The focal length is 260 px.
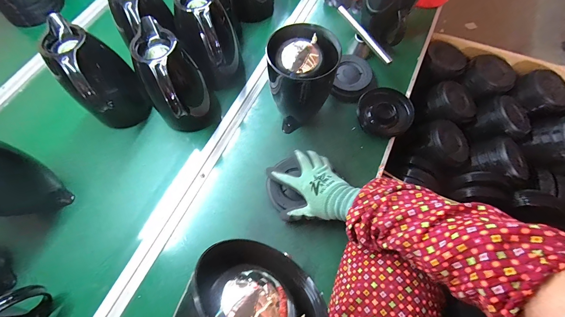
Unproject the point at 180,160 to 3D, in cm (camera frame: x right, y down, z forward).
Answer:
(-22.8, 0.4, 58.1)

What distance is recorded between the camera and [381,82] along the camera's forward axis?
0.660 m

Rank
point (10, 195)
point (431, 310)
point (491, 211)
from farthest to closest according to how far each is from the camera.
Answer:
point (10, 195) > point (431, 310) > point (491, 211)

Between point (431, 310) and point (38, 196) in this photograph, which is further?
point (38, 196)

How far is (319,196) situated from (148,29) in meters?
0.424

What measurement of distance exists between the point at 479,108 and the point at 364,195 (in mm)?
532

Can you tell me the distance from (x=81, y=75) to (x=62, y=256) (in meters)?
0.342

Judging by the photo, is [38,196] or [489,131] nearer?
[38,196]

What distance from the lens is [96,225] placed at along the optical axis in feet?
1.706

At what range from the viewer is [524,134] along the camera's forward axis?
67.3 centimetres

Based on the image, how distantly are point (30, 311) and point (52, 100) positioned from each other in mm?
464

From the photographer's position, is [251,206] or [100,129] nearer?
[251,206]

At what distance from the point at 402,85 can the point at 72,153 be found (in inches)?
30.06

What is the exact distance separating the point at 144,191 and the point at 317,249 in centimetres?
37.5

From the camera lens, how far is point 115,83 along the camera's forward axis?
1.792 ft

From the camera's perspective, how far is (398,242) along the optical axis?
330 mm

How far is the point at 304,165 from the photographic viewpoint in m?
0.501

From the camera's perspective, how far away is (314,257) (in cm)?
49.7

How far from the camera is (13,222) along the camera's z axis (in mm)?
498

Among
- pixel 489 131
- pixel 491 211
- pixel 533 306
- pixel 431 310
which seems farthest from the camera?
pixel 489 131

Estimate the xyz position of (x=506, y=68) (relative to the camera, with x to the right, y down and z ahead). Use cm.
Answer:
(60.9, -24.5, 70.9)

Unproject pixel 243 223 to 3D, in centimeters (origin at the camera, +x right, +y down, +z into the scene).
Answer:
(-7.9, 13.1, 52.5)

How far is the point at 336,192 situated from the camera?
44.7cm
